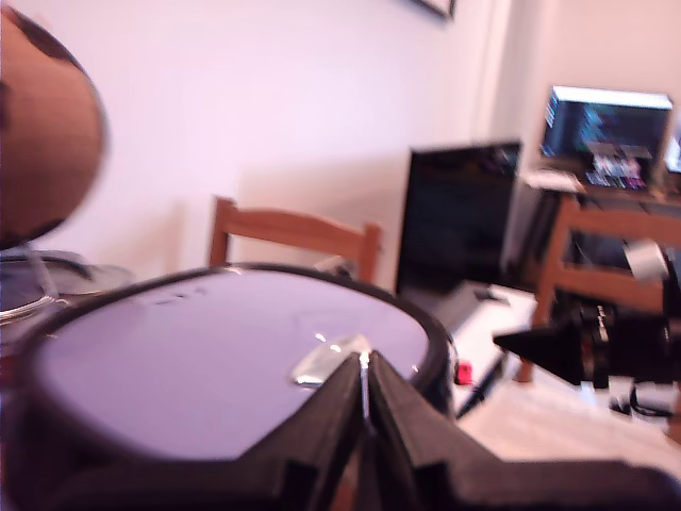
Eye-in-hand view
Prompt: the depth at the spot at pixel (376, 379)?
[A] 0.111 m
[B] 0.079 m
[C] 0.056 m
Response: [A]

Prompt: the depth at the spot at pixel (648, 492)?
[A] 0.052 m
[B] 0.085 m
Response: [A]

Prompt: the depth at the spot at pixel (183, 480)?
[A] 0.106 m
[B] 0.056 m
Response: [B]

Prompt: the depth at the spot at pixel (288, 441)?
[A] 0.137 m
[B] 0.085 m
Response: [B]

